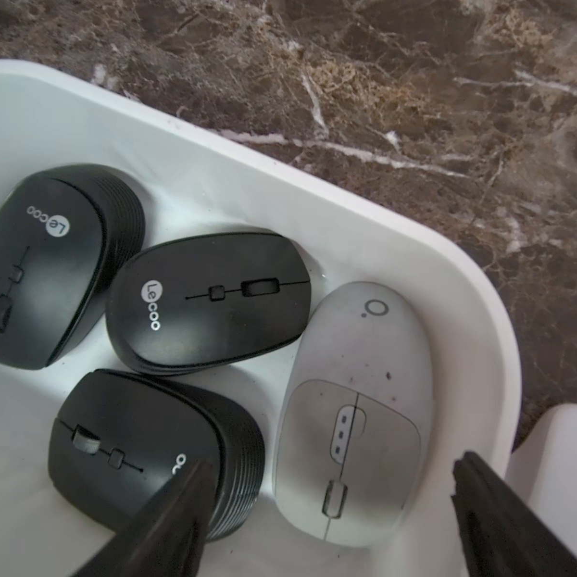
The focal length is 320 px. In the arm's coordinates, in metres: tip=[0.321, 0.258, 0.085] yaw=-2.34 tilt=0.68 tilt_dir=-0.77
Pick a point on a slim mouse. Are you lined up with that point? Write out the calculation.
Slim mouse: pixel (356, 409)
Going straight down, the gripper lands at: (331, 447)
Offset right in the picture ≈ 0.010 m
Offset up in the picture ≈ 0.014 m
Picture right, in the arm's axes = (cos(yaw), sin(yaw)) = (cos(-2.34), sin(-2.34)) = (-0.696, -0.718)
Picture up, in the arm's axes = (-sin(yaw), cos(yaw)) = (0.718, -0.696)
Move = offset right × picture right + offset up × picture up = 0.010 × (-0.696, -0.718) + 0.014 × (0.718, -0.696) = (0.003, -0.017) m
Target = tip + move = (0.321, 0.258) + (0.003, -0.017) = (0.324, 0.241) m
Length of the move = √(0.003² + (-0.017)²) = 0.017 m
Lined up (within 0.02 m)? 0.017 < 0.02, so yes
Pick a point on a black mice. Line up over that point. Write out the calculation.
Black mice: pixel (65, 233)
Going straight down, the gripper lands at: (331, 447)
Offset right in the picture ≈ -0.120 m
Offset up in the picture ≈ 0.083 m
Picture right, in the arm's axes = (cos(yaw), sin(yaw)) = (cos(-2.34), sin(-2.34)) = (-0.696, -0.718)
Picture up, in the arm's axes = (-sin(yaw), cos(yaw)) = (0.718, -0.696)
Move = offset right × picture right + offset up × picture up = -0.120 × (-0.696, -0.718) + 0.083 × (0.718, -0.696) = (0.143, 0.028) m
Target = tip + move = (0.321, 0.258) + (0.143, 0.028) = (0.464, 0.286) m
Length of the move = √(0.143² + 0.028²) = 0.146 m
Already lined up (within 0.02 m)? 0.146 ≥ 0.02, so no
